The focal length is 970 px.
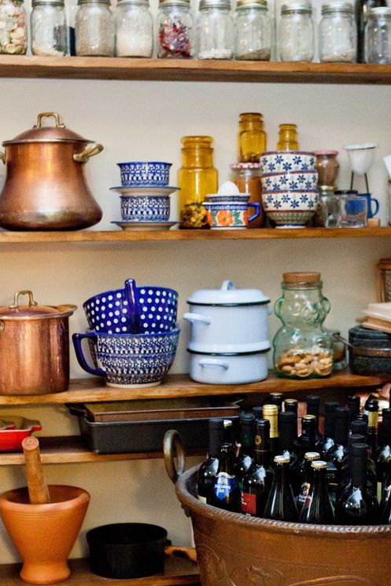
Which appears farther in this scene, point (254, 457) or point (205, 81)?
point (205, 81)

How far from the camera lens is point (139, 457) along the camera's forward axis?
2.55 m

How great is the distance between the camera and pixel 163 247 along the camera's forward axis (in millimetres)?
2817

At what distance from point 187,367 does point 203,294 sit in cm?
32

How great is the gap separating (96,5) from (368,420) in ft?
4.11

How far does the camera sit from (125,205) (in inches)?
101

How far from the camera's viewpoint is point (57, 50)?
247 centimetres

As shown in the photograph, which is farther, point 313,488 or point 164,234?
point 164,234

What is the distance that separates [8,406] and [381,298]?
1139 mm

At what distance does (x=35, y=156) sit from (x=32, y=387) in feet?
1.92

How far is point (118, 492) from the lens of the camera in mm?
2857

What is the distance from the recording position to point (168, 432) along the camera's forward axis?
2.44 m

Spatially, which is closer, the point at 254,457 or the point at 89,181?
the point at 254,457

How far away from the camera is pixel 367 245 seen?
2.93 metres

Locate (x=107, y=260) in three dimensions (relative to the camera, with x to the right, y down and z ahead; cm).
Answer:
(-25, -9, 279)

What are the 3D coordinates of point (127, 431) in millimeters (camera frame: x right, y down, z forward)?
(-177, 360, 2536)

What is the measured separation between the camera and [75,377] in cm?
278

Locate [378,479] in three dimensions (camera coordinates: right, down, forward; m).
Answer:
(0.42, 0.43, 2.22)

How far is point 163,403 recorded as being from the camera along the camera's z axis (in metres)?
2.62

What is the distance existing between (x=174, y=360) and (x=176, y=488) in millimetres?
627

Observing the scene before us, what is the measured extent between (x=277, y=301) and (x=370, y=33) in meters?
0.79
